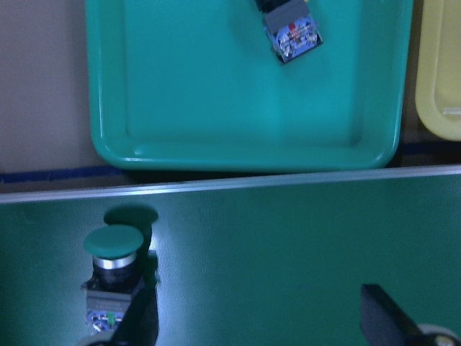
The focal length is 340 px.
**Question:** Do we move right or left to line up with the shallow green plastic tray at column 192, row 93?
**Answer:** left

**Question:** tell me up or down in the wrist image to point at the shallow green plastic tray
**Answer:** up

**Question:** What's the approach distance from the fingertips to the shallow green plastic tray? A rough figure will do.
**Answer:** roughly 5 inches

